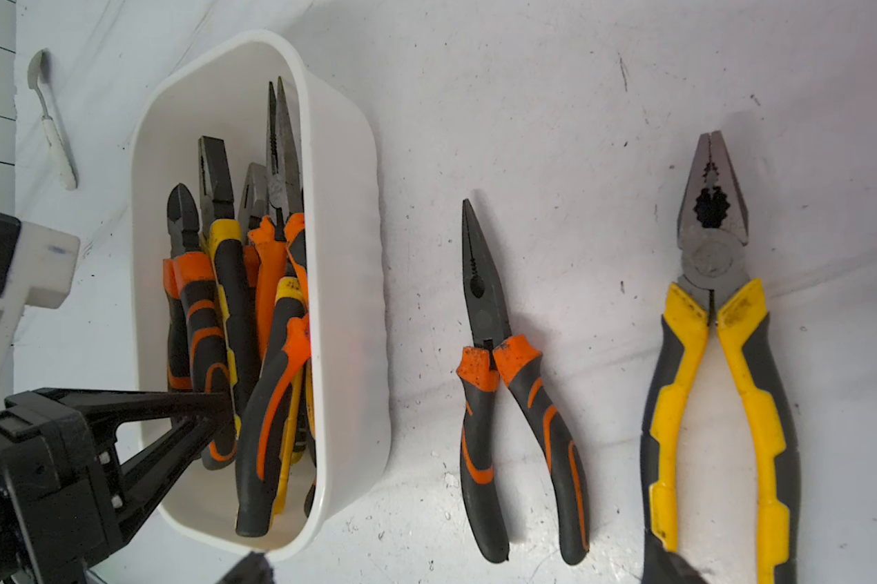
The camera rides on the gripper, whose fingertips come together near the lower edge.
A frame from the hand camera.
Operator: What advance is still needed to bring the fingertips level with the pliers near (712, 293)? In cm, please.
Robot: 9.6
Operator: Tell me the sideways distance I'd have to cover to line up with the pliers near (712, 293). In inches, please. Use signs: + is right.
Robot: 3.6
